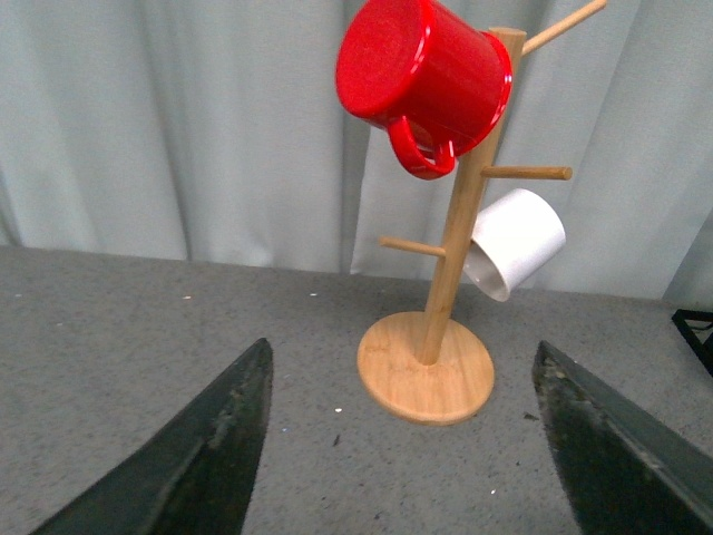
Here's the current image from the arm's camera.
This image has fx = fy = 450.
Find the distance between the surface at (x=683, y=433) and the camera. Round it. 39 centimetres.
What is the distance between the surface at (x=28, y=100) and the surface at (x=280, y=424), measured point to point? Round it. 39 centimetres.
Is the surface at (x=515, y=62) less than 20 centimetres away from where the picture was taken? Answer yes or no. No.
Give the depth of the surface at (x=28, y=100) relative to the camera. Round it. 42 centimetres.
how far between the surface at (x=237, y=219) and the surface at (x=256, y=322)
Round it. 12 centimetres.
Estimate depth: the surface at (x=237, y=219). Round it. 50 centimetres.
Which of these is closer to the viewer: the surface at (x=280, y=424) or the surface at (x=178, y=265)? The surface at (x=280, y=424).
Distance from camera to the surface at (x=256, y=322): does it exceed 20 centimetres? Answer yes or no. Yes.
